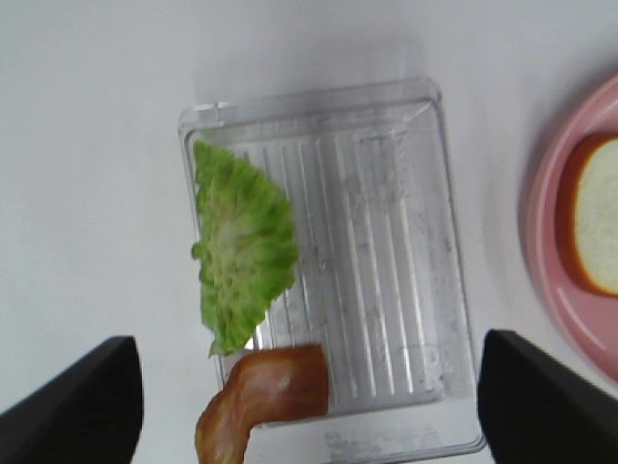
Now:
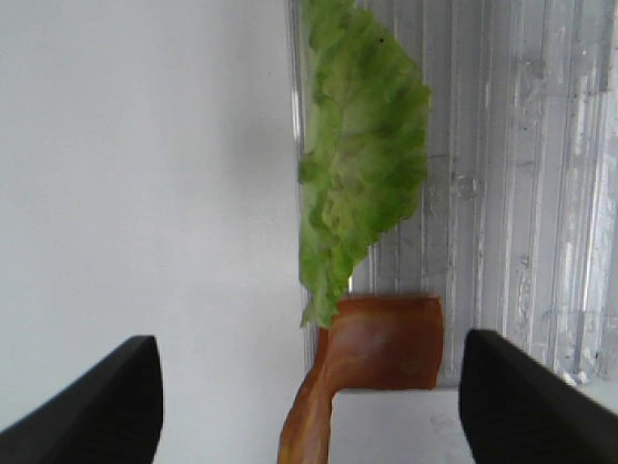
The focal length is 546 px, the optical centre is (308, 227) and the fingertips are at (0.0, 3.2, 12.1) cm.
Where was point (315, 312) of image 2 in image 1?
[219, 346]
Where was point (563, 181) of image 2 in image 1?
[388, 255]
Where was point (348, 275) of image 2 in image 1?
[251, 332]
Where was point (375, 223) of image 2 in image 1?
[267, 294]
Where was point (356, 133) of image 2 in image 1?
[245, 235]
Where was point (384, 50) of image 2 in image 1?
[258, 182]
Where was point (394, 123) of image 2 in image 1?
[271, 227]
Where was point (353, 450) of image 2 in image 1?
[265, 461]
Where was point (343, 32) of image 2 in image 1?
[229, 173]
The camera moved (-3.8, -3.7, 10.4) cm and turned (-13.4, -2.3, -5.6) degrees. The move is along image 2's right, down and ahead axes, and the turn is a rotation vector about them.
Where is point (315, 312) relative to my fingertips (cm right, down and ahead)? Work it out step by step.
In image 1: (219, 346)
Lens distortion: small
Corrected for the turn = (219, 346) rotated by (13.4, 2.3, 5.6) degrees = (238, 208)
Shift in y = 208 - 312 = -104 px
Pixels from centre = 208 - 227 = -19 px
Depth = (focal length * move down - pixels from centre * move ahead) / shift = (546 * (-3.7) - (-19) * 10.4) / (-104) = (-2020.2 - (-197.6)) / (-104) = -1822.6 / (-104) = 17.5 cm
Right of the camera = (x - centre x) * depth / focal length = (315 - 308) * 17.5 / 546 = 0.2 cm
Down from the camera = (y - centre y) * depth / focal length = (312 - 227) * 17.5 / 546 = 2.7 cm
From the fingertips = (right, down, depth) - fingertips = (0.2, 2.7, 17.5) - (0.0, 3.2, 12.1) = (0.2, -0.5, 5.4) cm
If I closed now, would that point be between the fingertips? no
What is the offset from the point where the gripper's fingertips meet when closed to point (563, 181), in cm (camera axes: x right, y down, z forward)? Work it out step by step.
In image 1: (388, 255)
Lens distortion: small
Corrected for the turn = (388, 255) rotated by (13.4, 2.3, 5.6) degrees = (415, 135)
Shift in x = 415 - 563 = -148 px
Pixels from centre = 415 - 308 = 107 px
Depth = (focal length * move right - pixels from centre * move ahead) / shift = (546 * (-3.8) - 107 * 10.4) / (-148) = (-2074.8 - 1112.8) / (-148) = -3187.6 / (-148) = 21.5 cm
Right of the camera = (x - centre x) * depth / focal length = (563 - 308) * 21.5 / 546 = 10.0 cm
Down from the camera = (y - centre y) * depth / focal length = (181 - 227) * 21.5 / 546 = -1.8 cm
From the fingertips = (right, down, depth) - fingertips = (10.0, -1.8, 21.5) - (0.0, 3.2, 12.1) = (10.0, -5.0, 9.4) cm
If I closed now, would that point be between the fingertips? no
